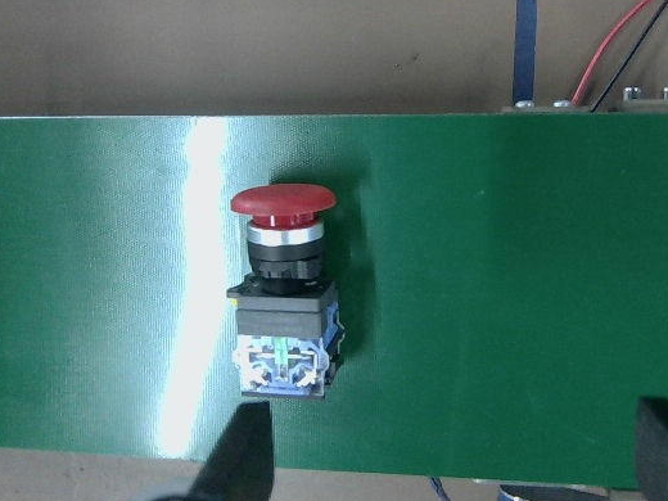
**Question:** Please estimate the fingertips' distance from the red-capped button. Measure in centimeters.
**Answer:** The distance separating the red-capped button from the fingertips is 10.1 cm.

